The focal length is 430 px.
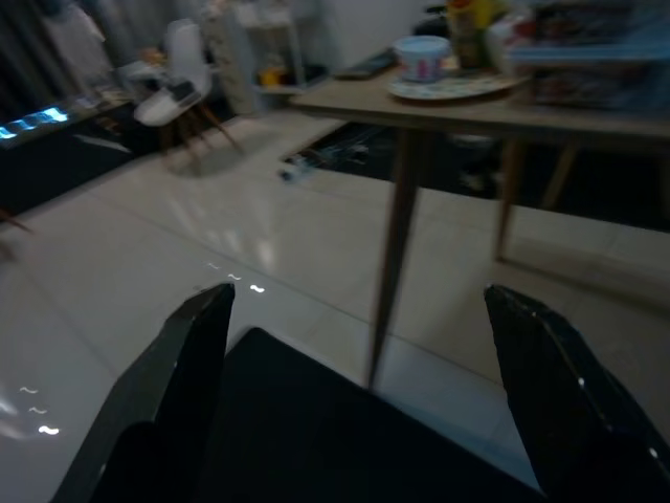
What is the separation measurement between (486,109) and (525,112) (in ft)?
0.16

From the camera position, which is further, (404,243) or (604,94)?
(404,243)

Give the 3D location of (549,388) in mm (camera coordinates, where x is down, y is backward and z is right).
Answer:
(26, -79, 39)

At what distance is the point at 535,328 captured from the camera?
0.09 m

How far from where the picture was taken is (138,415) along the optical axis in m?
0.06

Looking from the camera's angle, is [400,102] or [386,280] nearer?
[400,102]

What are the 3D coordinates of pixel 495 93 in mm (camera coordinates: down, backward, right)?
(-190, -525, 195)

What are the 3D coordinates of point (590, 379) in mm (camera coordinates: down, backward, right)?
(22, -70, 42)

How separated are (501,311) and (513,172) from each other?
3.698ft

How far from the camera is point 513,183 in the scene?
1.15 meters

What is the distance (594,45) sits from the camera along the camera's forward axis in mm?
388

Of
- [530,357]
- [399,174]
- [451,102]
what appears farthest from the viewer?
[399,174]

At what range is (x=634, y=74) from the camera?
0.38m

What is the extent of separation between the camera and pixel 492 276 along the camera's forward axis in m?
1.25

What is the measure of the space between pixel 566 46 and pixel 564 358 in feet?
1.41

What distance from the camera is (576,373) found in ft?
0.23

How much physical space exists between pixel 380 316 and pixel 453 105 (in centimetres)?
49.1

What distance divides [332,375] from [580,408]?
984mm

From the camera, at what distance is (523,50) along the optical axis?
0.44 m

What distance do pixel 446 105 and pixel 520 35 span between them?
0.382ft

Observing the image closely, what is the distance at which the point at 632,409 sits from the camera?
2.60 inches

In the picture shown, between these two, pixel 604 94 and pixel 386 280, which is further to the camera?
pixel 386 280

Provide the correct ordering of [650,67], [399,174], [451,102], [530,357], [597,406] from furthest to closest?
[399,174] > [451,102] > [650,67] > [530,357] > [597,406]
